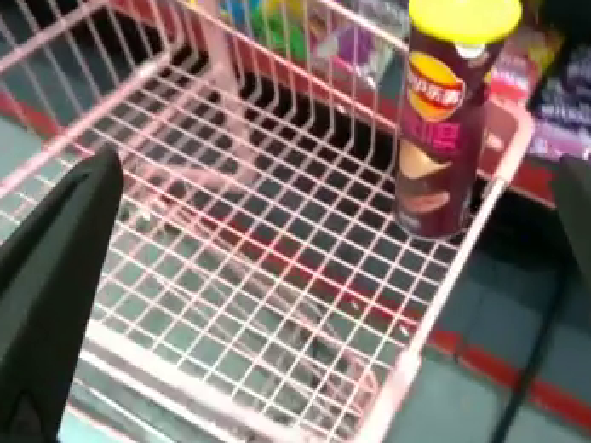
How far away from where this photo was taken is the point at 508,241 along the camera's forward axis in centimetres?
103.8

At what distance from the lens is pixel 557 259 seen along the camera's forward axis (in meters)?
1.025

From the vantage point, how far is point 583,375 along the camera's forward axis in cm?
93.5

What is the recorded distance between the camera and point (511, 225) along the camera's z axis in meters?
1.031

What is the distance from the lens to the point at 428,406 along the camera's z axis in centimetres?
100.0

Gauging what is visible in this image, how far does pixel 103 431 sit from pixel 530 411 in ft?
2.336

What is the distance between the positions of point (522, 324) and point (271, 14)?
67.6cm

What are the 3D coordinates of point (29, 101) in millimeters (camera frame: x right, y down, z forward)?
(-574, -261, 1177)

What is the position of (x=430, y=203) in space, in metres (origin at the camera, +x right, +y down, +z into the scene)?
(0.107, -0.014, 0.433)

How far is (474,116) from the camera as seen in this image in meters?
0.366

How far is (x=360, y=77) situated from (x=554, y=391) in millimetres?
628

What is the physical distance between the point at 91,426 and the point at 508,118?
31.39 inches

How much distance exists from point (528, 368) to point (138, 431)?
0.651m

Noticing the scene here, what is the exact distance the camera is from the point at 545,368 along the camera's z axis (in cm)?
93.8

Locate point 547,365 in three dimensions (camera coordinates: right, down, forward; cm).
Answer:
(43.2, 24.5, 94.1)

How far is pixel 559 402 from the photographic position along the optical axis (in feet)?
3.054

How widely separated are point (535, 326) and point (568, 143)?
43.4cm

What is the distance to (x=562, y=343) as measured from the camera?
95.9cm
